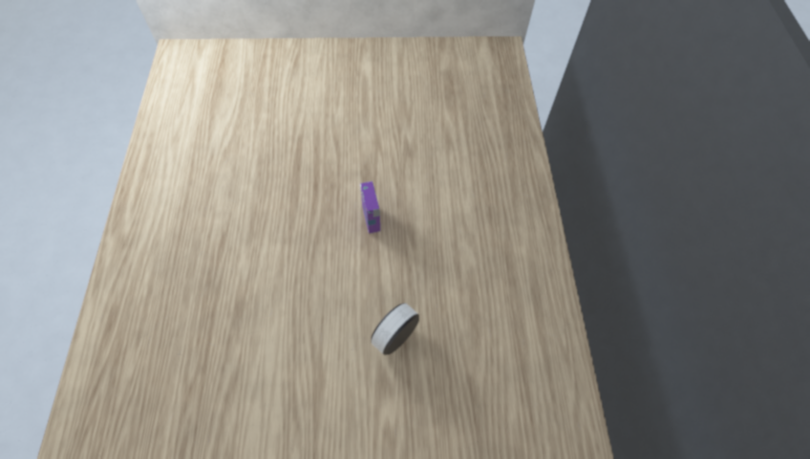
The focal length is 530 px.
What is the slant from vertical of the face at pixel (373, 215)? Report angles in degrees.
0

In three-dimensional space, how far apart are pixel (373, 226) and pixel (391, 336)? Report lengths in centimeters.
24

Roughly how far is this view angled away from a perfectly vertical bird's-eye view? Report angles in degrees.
30

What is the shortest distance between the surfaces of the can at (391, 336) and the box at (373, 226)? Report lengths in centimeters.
17

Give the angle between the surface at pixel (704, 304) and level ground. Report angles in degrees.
90

